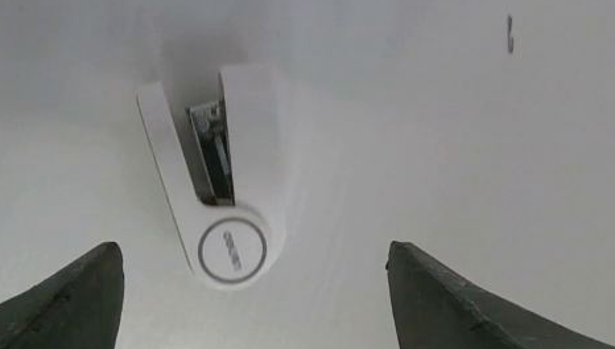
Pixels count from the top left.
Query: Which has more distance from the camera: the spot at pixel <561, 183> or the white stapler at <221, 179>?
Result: My answer is the spot at pixel <561, 183>.
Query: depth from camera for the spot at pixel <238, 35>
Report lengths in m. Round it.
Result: It's roughly 0.18 m from the lens.
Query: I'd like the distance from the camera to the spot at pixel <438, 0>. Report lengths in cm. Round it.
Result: I'd estimate 20 cm.
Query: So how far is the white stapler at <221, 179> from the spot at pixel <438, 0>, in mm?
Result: Around 95 mm, point to point.
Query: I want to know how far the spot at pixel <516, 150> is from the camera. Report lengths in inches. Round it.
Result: 8 in or so.
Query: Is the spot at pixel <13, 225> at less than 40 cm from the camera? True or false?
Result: true
